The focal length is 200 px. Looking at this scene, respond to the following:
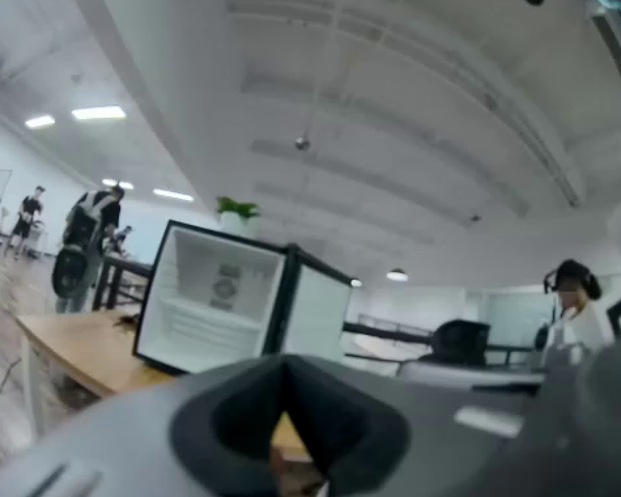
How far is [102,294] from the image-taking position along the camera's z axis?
3.192 feet

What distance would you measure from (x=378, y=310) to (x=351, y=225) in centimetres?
247.4

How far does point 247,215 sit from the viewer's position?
2.218 ft

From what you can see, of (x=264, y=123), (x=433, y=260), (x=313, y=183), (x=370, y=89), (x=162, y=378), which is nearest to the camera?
(x=162, y=378)

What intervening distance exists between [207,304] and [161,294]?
0.191 m

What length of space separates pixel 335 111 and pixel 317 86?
38.3cm

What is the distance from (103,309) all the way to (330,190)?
11.497ft

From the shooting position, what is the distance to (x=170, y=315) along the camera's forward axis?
23.57 inches

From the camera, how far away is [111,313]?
0.657m

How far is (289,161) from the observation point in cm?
299.8

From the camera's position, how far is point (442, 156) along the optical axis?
244.9 cm

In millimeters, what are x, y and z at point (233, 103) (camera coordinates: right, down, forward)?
(-895, -1811, 2018)

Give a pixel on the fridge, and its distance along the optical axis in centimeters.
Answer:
[229, 297], 70.3 centimeters

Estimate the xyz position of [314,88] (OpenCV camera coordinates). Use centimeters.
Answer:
(9.6, -180.1, 189.7)

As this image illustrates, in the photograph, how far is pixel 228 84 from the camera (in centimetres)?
170.7

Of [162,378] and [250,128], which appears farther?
[250,128]

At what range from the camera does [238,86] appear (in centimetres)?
186.4

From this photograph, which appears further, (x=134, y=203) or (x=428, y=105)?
(x=134, y=203)
